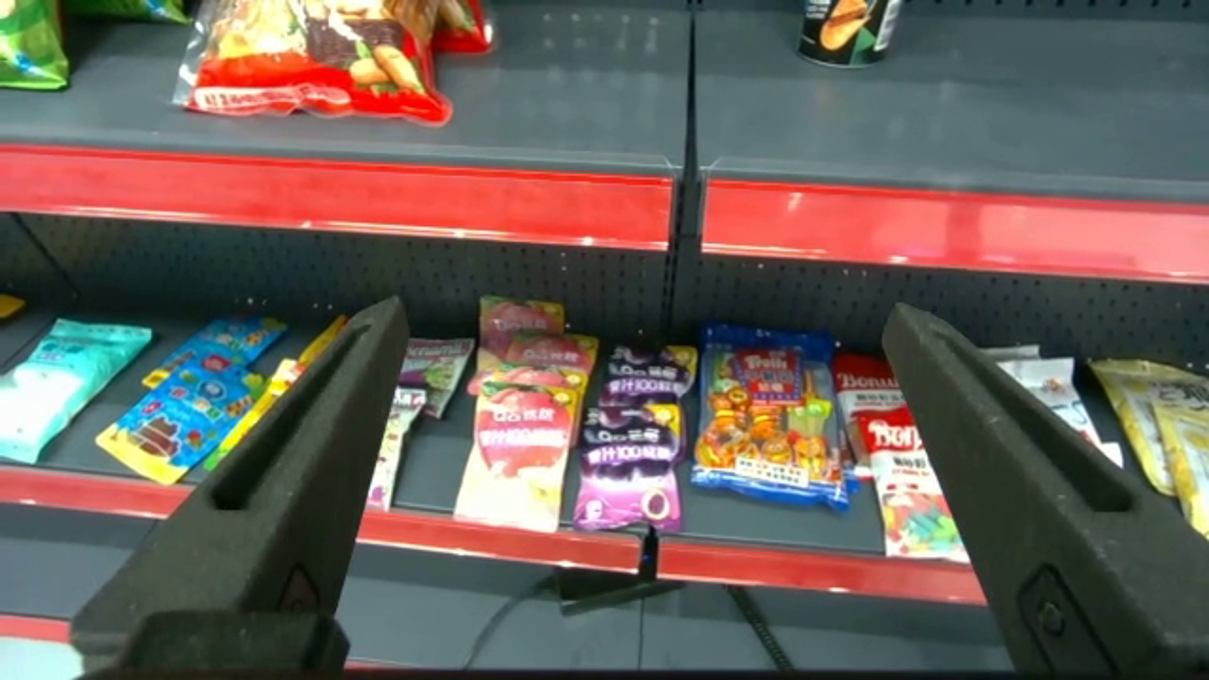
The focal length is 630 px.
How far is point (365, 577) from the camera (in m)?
0.940
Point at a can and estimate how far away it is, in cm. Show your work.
Position in the image: (834, 40)
Opposite edges: (801, 33), (892, 33)
Span in pixels = 892 - 801 = 91 px
Physical span ≈ 6.1 cm
Depth = focal length × physical span / span in pixels = 630 × 6.1 / 91 = 42.2 cm
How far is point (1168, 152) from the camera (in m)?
0.359
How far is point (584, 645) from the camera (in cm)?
88.3
